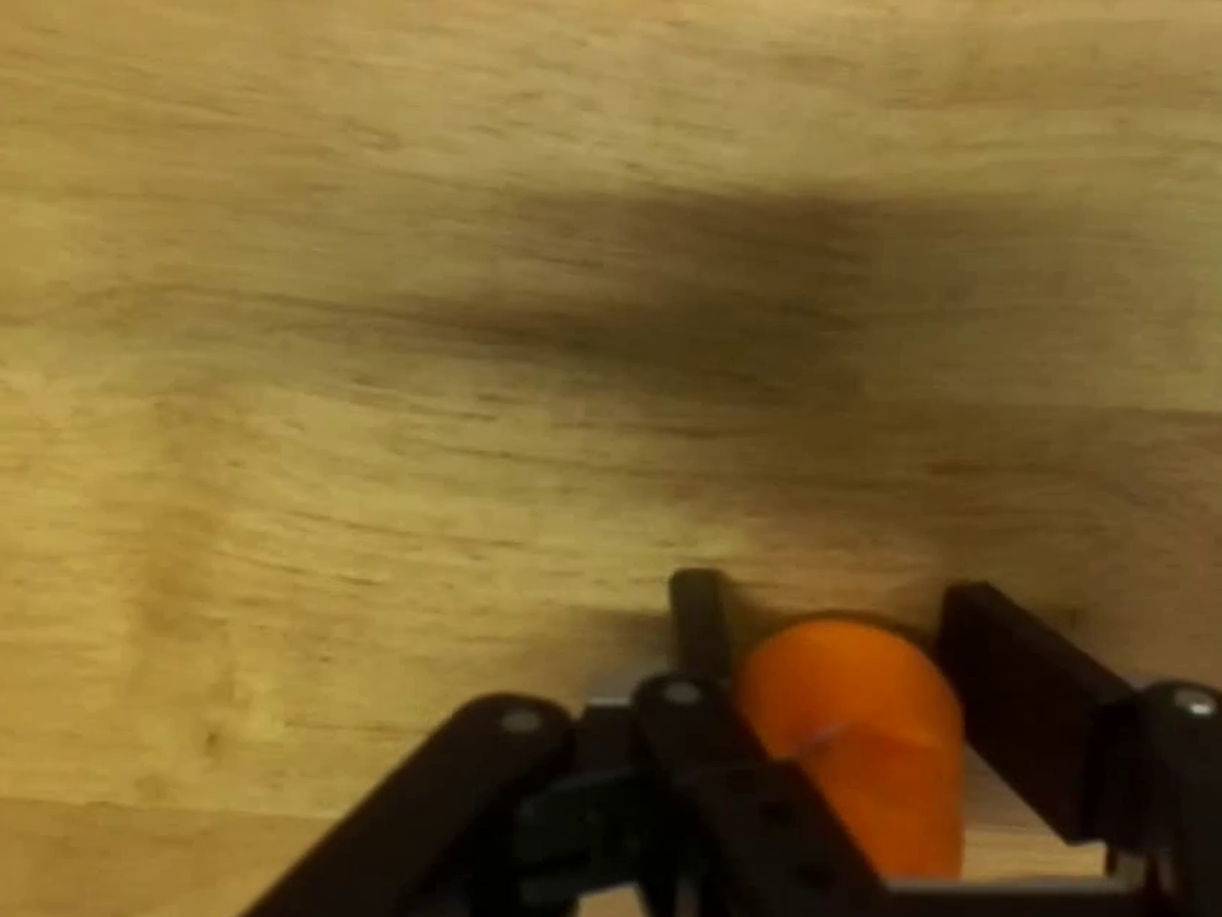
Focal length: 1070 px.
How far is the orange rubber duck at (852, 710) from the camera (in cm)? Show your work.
Real size ~ 3.7 cm
Edge pixels: (780, 630), (963, 831)
Apparent size = sqrt((963 - 780)**2 + (831 - 630)**2) = 272 px
Depth = focal length * real size / apparent size = 1070 * 3.7 / 272 = 14.6 cm
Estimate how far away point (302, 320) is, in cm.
16.3
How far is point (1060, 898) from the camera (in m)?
0.095
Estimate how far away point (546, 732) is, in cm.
11.7
